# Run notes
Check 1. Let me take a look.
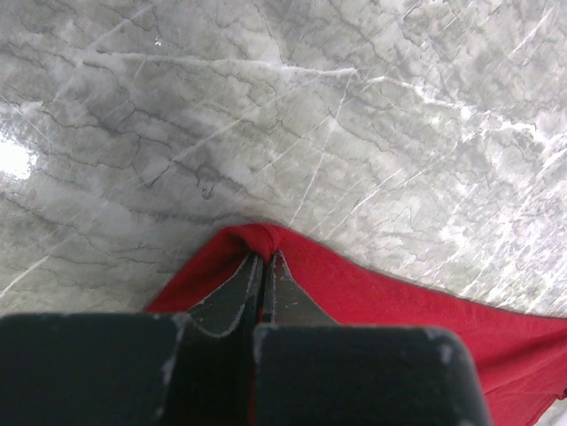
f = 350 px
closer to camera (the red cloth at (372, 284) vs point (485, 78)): point (485, 78)
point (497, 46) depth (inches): 6.3
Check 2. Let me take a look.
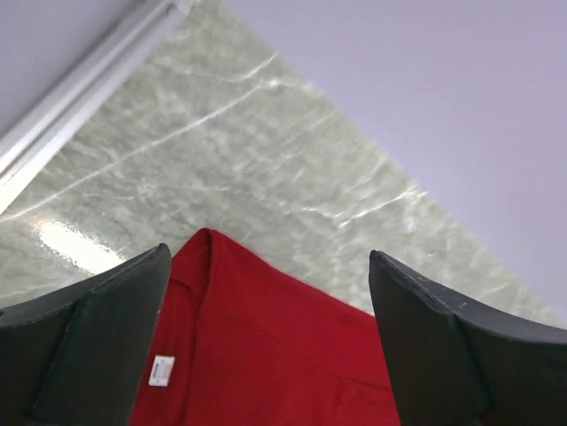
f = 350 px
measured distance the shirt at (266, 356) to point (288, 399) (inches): 2.2
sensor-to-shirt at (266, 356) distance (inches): 15.3
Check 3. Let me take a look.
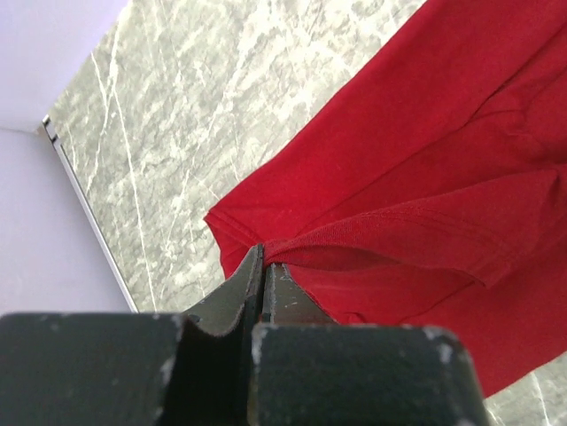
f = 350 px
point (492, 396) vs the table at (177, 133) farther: table at (177, 133)
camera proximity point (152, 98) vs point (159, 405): point (159, 405)
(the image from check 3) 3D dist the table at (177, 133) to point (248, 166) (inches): 3.8
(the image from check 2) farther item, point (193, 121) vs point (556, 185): point (556, 185)
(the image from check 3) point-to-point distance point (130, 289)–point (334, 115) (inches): 12.4
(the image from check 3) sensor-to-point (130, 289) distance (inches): 16.5
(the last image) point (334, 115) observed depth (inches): 11.5
